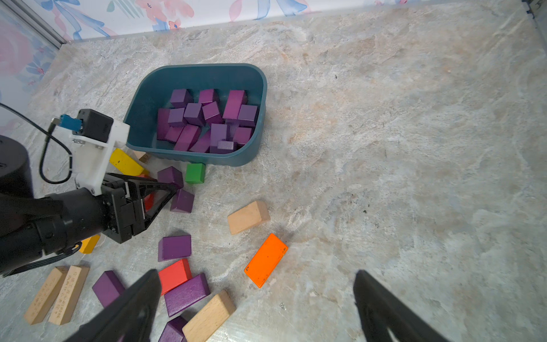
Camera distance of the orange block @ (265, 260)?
10.5 inches

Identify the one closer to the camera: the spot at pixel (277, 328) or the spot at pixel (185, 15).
The spot at pixel (277, 328)

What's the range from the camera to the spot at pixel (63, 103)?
20.4 inches

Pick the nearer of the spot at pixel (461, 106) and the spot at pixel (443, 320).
The spot at pixel (443, 320)

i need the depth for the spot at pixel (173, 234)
13.1 inches

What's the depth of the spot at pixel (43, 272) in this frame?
13.8 inches

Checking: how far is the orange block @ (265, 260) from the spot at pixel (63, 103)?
26.0 inches

